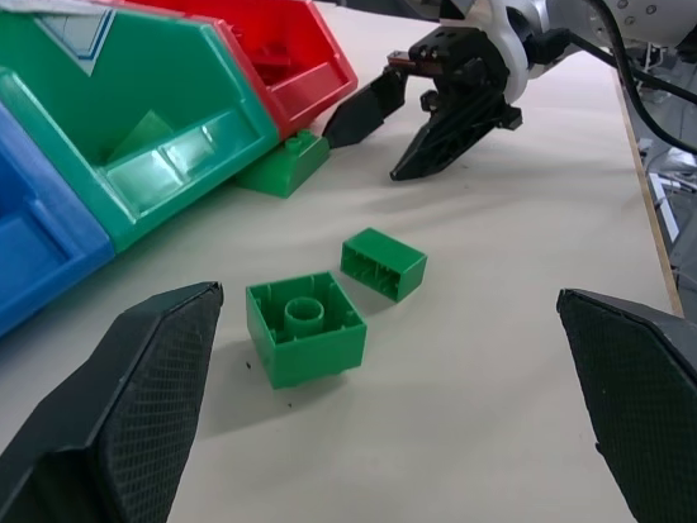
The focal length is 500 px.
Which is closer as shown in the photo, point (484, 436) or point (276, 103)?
point (484, 436)

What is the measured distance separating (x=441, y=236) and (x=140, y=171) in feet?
0.474

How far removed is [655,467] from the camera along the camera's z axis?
2.71 inches

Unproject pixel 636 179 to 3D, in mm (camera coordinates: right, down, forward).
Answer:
(197, -57, 336)

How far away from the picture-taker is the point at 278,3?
0.359 m

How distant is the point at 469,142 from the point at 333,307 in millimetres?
174

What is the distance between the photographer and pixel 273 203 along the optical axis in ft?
0.884

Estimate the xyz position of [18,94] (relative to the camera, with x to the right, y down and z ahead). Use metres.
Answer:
(-0.110, -0.056, 0.166)

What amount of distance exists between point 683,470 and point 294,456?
0.109 meters

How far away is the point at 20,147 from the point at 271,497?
0.135m

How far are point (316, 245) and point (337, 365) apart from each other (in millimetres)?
87

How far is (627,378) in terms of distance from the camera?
0.076 metres

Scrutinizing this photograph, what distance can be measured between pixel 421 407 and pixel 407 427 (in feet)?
0.033

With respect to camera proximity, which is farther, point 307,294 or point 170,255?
point 170,255

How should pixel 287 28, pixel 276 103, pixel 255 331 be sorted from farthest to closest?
1. pixel 287 28
2. pixel 276 103
3. pixel 255 331

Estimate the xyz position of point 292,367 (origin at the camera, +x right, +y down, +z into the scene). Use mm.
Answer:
(-18, 34, 160)

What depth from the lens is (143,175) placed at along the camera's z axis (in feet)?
0.652

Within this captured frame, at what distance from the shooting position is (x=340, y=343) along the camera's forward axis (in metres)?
0.162

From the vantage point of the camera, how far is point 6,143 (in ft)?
0.517

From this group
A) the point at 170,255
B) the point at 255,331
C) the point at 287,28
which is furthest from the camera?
the point at 287,28

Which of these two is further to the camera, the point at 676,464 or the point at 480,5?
the point at 480,5

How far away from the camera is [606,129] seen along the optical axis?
16.45 inches

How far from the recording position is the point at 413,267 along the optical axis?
0.685ft
